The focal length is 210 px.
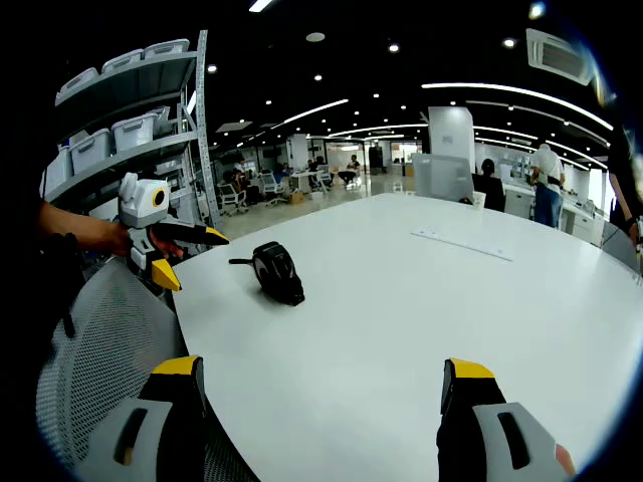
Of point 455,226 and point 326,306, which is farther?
point 455,226

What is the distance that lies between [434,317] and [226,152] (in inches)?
230.07

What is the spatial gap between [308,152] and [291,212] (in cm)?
212.1

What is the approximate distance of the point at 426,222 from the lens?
641 mm

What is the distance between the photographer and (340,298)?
32.8 cm

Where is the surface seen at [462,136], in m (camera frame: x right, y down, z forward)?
(3.412, -2.953, 3.777)

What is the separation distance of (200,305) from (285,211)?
3689mm

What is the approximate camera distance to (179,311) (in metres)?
0.323

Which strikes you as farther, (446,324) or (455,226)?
(455,226)

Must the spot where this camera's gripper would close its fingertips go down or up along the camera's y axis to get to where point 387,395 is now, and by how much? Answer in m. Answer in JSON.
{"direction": "down", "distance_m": 0.075}

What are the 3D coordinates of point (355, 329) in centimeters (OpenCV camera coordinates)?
(4.1, 9.6, 26.3)

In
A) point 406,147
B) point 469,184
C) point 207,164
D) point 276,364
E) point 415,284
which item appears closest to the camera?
point 276,364

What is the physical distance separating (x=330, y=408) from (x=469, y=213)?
0.891 meters

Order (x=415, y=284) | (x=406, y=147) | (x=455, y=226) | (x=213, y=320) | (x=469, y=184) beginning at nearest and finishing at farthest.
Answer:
(x=213, y=320), (x=415, y=284), (x=455, y=226), (x=469, y=184), (x=406, y=147)

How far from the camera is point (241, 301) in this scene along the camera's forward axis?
0.343m

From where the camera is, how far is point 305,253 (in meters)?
0.494

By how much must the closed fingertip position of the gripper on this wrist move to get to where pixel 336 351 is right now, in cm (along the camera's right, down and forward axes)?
(1.1, 5.1, 10.8)

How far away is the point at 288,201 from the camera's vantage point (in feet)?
15.173

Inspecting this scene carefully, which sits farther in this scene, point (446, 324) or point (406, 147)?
point (406, 147)

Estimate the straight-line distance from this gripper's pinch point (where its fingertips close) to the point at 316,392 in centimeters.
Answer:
9.7

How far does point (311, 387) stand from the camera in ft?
0.627

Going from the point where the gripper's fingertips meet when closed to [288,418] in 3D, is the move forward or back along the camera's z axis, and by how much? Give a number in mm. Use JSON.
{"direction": "forward", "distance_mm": 32}

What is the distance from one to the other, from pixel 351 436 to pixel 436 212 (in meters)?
0.810

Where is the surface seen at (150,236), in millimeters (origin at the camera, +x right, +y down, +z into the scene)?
(-250, -29, 232)

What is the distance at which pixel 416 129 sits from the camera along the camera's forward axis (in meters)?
4.699

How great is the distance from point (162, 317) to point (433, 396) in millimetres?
410

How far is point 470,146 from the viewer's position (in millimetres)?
3782
